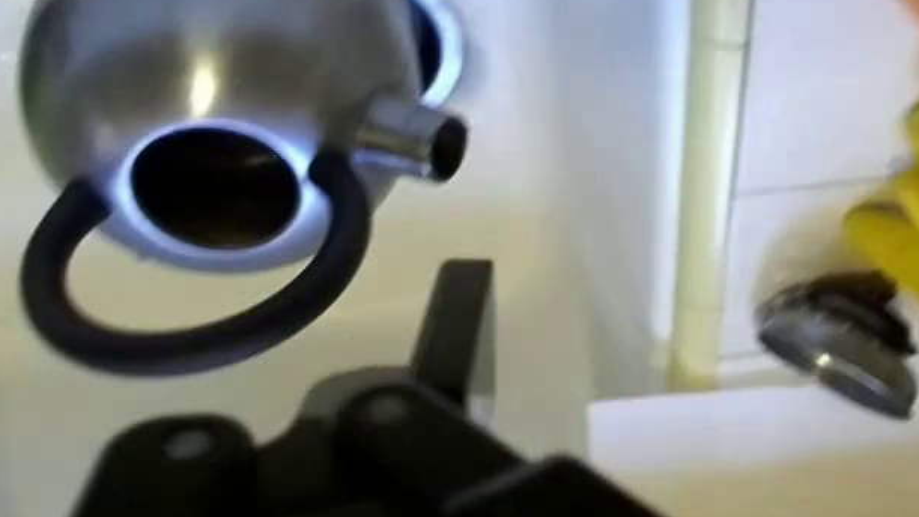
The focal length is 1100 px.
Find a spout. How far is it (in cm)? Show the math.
Position in the image: (412, 140)
Edge pixels: (360, 126), (464, 152)
Apparent size = √((464 − 360)² + (152 − 126)²) = 107 px
Actual size ≈ 4.9 cm
Distance = focal length × actual size ÷ apparent size = 1100 × 4.9 ÷ 107 = 50.4 cm
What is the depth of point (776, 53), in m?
0.442
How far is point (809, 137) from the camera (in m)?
0.478
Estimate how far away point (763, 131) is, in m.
0.474
